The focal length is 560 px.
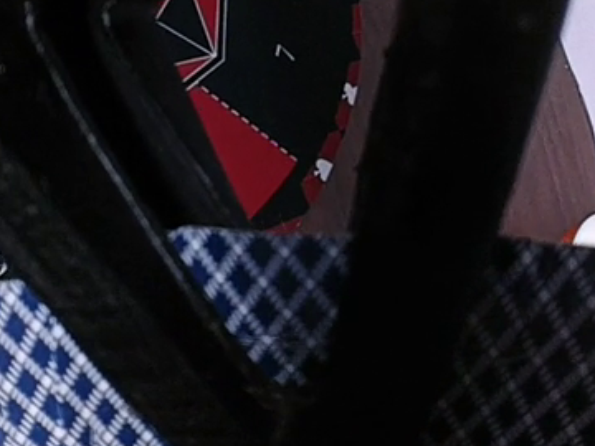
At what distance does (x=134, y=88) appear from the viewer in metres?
0.06

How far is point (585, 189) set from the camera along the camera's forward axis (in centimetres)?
49.7

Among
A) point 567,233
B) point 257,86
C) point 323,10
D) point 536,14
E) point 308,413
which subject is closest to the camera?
point 536,14

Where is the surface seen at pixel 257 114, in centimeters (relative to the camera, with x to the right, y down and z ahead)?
(-2.5, -6.6, 33.7)

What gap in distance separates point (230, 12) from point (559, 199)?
1.097 ft

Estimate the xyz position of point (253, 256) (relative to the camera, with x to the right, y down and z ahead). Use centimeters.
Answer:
(-0.4, 0.3, 5.4)

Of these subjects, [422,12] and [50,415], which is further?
[50,415]

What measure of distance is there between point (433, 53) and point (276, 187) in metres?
0.30

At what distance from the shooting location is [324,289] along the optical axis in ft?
0.18

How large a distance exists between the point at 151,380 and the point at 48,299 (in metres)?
0.01

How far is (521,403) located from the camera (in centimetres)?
5.4

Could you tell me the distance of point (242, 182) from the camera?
0.33 m

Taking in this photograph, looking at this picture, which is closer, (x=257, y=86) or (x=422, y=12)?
(x=422, y=12)

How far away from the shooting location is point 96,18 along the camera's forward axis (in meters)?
0.06

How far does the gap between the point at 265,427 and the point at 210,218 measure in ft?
0.08

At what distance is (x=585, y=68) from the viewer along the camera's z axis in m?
0.51

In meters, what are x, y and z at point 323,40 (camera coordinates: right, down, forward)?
(0.017, -0.124, 0.368)

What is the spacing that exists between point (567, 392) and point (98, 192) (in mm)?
49

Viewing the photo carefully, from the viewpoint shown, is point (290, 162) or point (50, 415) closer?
point (50, 415)

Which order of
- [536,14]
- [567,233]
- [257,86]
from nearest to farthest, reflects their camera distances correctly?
[536,14] → [257,86] → [567,233]

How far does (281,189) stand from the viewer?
33.9cm

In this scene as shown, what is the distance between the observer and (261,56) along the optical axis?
34.4cm
